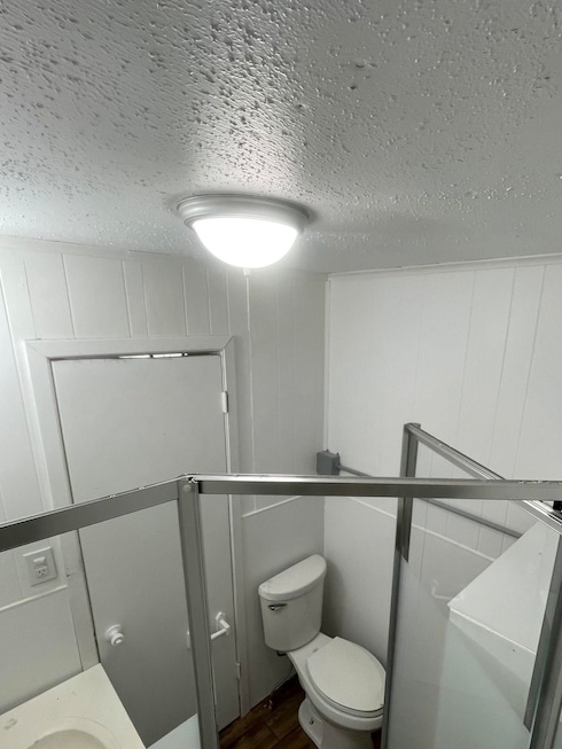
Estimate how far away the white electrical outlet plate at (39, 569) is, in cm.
129.7
